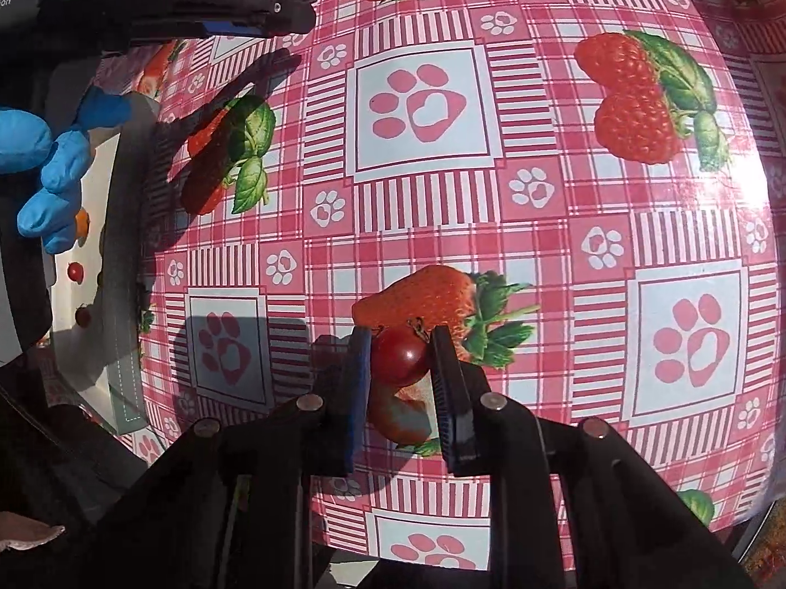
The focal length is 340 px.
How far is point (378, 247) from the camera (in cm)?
15.0
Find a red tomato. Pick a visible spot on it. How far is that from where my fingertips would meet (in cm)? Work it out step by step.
Where the fingertips would meet: pixel (401, 345), depth: about 12.9 cm
Red tomato: pixel (399, 359), depth: about 11.6 cm
Forward = object depth - fingertip depth = 11.6 - 12.9 = -1.3 cm
Right of the fingertips: about -0.1 cm
Down from the fingertips: about 0.2 cm
Straight-line distance = sqrt(forward^2 + right^2 + down^2) = sqrt((-1.3)^2 + (-0.1)^2 + 0.2^2) = 1.3 cm
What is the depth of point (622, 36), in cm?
12.2
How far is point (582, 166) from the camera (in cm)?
12.7
